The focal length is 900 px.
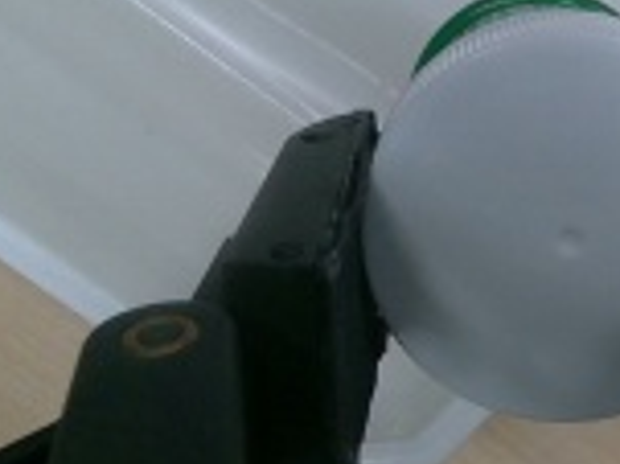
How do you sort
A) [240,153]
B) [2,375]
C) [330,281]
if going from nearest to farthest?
[330,281] < [240,153] < [2,375]

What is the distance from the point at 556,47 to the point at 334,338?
0.111 ft

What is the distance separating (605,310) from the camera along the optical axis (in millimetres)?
88

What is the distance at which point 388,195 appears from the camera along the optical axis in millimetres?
90

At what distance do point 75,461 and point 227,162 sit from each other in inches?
7.79

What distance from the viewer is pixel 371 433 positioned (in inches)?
6.94

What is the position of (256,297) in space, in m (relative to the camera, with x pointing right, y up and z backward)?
(-0.004, -0.005, -0.076)

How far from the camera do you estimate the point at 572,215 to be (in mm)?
85

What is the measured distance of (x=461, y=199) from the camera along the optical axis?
0.288 ft

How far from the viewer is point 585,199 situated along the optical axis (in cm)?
8.5

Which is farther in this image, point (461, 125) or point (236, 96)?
point (236, 96)

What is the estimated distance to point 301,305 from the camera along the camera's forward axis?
7.5 centimetres

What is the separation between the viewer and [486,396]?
0.309 feet

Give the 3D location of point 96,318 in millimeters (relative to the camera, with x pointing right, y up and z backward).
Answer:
(-38, -15, -176)

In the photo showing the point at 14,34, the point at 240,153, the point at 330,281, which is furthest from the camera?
the point at 240,153

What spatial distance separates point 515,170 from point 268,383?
30mm

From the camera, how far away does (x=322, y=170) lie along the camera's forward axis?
0.295 ft

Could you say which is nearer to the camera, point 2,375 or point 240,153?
point 240,153

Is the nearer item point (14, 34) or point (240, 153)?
point (14, 34)

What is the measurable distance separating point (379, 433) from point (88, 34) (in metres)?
0.152

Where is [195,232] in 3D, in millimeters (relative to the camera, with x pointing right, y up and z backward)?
(-25, 0, -214)

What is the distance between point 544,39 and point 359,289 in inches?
1.17

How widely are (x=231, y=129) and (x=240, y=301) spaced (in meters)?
0.203
